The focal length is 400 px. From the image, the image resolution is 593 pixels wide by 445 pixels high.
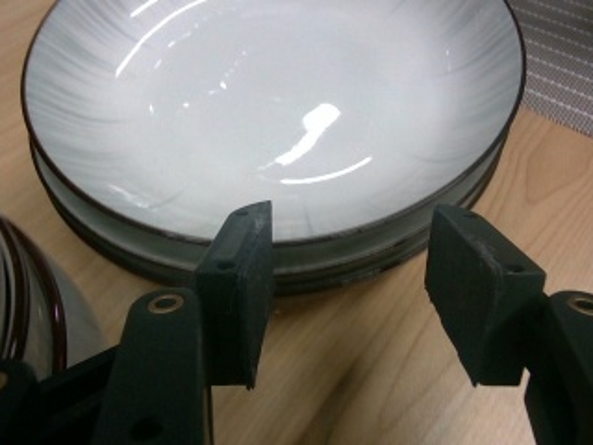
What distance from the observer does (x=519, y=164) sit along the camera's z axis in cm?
17.3

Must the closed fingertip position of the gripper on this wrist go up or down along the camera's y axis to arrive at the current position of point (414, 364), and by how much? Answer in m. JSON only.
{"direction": "down", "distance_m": 0.040}

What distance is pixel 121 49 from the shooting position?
7.24 inches

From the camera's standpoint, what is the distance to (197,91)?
186 mm

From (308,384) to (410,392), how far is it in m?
0.033

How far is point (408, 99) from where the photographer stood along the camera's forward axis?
0.172 meters

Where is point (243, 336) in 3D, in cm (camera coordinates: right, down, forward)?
(-1.0, 2.1, 7.4)

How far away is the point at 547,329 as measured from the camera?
0.065m

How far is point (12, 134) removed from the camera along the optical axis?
0.204 m

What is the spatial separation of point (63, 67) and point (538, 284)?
0.180m

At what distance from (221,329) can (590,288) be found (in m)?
0.138

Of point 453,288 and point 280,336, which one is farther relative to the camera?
point 280,336

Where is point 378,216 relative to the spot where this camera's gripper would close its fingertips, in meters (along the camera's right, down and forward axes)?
(0.014, -0.010, 0.025)

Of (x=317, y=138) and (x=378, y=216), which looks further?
(x=317, y=138)

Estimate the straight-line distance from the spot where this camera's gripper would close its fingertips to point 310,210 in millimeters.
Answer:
41

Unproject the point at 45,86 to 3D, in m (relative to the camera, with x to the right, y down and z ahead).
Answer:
(-0.091, -0.050, 0.150)

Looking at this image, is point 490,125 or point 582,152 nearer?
point 490,125

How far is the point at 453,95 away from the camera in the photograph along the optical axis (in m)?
0.161

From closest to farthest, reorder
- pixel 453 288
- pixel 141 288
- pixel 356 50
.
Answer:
pixel 453 288
pixel 141 288
pixel 356 50

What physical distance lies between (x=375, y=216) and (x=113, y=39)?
14.1 centimetres

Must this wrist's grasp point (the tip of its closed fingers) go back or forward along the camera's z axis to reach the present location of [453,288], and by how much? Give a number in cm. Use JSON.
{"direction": "back", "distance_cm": 2.6}

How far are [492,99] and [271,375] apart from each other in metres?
0.124

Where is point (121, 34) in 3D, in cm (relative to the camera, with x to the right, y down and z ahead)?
(-7.9, -8.5, 18.5)

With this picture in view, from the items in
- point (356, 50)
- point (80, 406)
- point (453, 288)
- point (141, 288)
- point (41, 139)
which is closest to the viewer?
point (80, 406)

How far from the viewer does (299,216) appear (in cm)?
14.8

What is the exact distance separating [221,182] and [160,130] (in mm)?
38

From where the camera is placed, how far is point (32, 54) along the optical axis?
15.0cm
